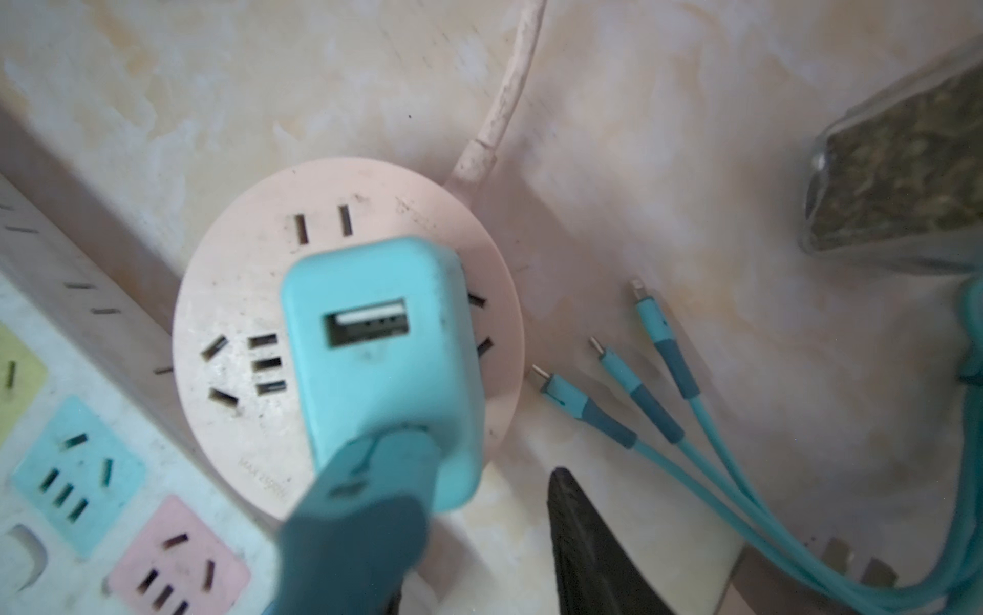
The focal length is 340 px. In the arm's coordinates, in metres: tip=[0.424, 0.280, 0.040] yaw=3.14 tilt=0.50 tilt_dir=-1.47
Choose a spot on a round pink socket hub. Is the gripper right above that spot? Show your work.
Round pink socket hub: pixel (239, 298)
Spot straight below the gripper: (478, 443)
Error right in the picture ≈ -0.066 m
Error up in the picture ≈ 0.049 m
Picture right, in the arm's axes = (cos(yaw), sin(yaw)) = (cos(3.14), sin(3.14)) = (-1.000, 0.002)
Picture up, in the arm's axes = (-sin(yaw), cos(yaw)) = (-0.002, -1.000)
Move = error right · picture right + error up · picture up = -0.066 · (-1.000, 0.002) + 0.049 · (-0.002, -1.000) = (0.066, -0.049) m
New position = tip + move = (0.424, 0.280) + (0.066, -0.049) = (0.490, 0.231) m
Distance to move = √(0.066² + (-0.049)²) = 0.082 m
Lined up (within 0.02 m)? 0.082 ≥ 0.02, so no
